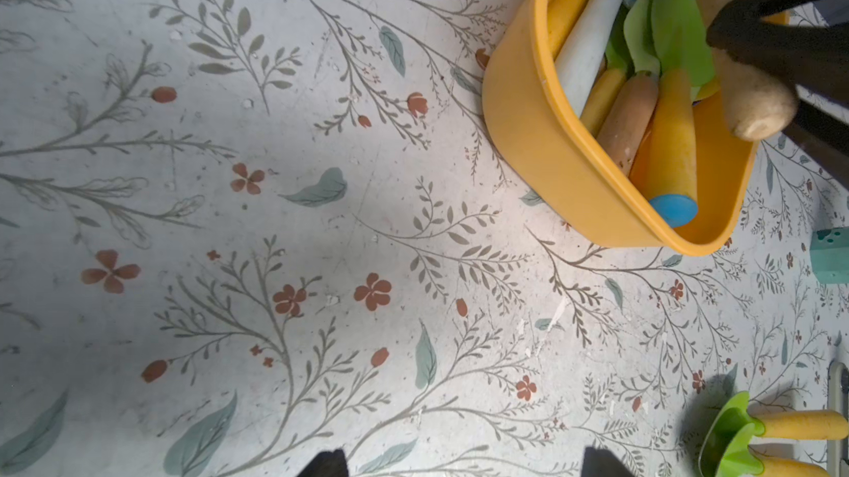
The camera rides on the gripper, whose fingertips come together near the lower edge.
[request] How far must the arm move sideways so the gripper is aligned with the wooden handle located at (794, 474)? No need to be exact.
[reply] 0.30 metres to the right, approximately.
[request] camera to the wooden handle located at (794, 474) distance pls
No need to be exact.
[reply] It's about 0.31 metres away.
[request] Determine the vertical component, in the gripper camera image, of the wooden handle located at (794, 474)'s offset from the gripper's pointing line. No need to be exact.
[reply] It's 0.20 metres down.
